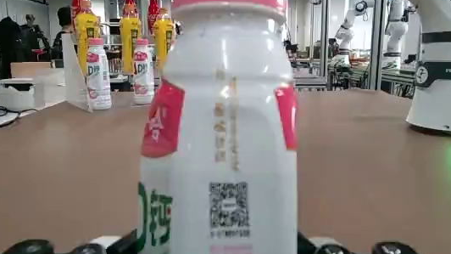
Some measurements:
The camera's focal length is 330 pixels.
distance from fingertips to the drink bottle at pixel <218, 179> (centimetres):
6.5
